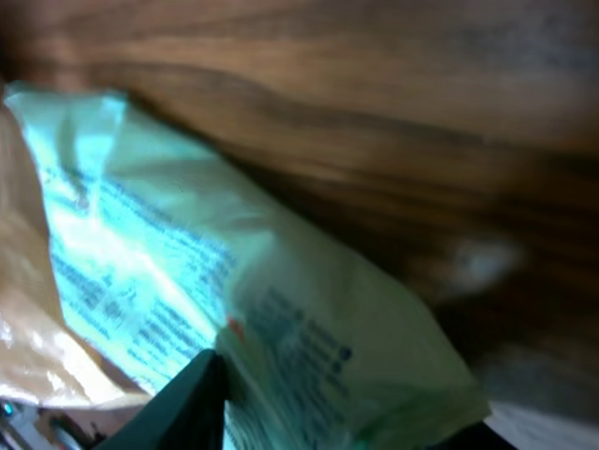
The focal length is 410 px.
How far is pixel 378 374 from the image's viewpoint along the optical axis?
0.07 m

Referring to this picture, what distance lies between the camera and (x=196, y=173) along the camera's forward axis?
3.55 inches

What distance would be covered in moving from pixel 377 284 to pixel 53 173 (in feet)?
0.28

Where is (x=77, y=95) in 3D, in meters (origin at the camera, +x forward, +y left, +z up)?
(0.109, 0.058, 0.034)

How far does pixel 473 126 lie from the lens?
2.35 inches

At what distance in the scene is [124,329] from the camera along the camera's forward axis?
0.337 feet

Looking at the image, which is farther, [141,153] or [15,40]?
[15,40]

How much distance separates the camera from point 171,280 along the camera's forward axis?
3.55 inches

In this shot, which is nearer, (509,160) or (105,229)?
(509,160)

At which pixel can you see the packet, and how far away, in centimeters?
(298, 313), 7.4 centimeters

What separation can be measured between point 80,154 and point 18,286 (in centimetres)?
6.5

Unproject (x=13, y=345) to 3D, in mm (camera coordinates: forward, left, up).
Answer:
(135, 93, -39)

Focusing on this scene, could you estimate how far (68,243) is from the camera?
0.352 ft

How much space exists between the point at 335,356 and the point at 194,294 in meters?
0.03

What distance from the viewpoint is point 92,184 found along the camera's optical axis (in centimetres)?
9.9

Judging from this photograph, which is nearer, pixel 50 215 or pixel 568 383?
pixel 568 383

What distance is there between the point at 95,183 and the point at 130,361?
0.05m

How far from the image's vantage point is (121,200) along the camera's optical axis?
9.4 centimetres
